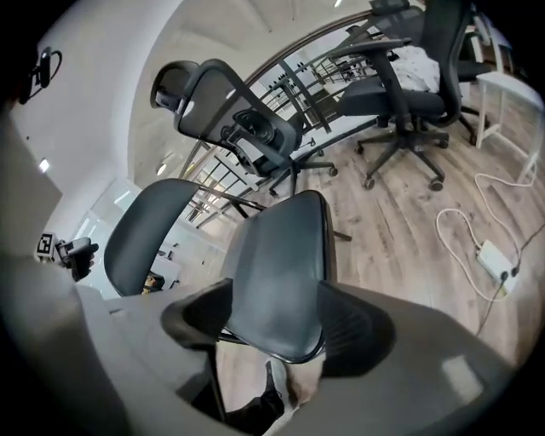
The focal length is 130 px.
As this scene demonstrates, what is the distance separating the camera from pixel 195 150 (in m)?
1.484

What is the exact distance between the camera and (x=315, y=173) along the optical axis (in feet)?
3.497

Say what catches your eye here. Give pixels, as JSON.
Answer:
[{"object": "seat", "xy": [280, 264]}, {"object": "backrest", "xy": [149, 231]}]

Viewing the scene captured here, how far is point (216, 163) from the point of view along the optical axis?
1636 mm

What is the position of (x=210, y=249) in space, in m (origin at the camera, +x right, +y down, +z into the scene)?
(-0.918, 0.478, 1.695)

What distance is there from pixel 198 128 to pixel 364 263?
3.593ft

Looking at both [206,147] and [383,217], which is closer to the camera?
[383,217]

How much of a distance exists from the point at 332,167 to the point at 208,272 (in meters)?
1.717

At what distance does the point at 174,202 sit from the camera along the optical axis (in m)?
0.379

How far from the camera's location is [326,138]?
115.5cm

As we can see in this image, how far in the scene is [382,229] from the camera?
49.4 centimetres

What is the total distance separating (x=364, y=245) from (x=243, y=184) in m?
1.779

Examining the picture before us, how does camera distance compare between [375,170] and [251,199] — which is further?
[251,199]

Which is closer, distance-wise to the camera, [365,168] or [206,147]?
[365,168]

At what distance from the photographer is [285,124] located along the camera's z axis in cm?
60.3

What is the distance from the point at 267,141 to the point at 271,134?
0.044 metres

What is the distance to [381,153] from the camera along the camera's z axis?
2.274 feet

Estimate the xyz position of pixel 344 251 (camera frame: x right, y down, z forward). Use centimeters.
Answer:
(33.8, 17.1, 56.8)
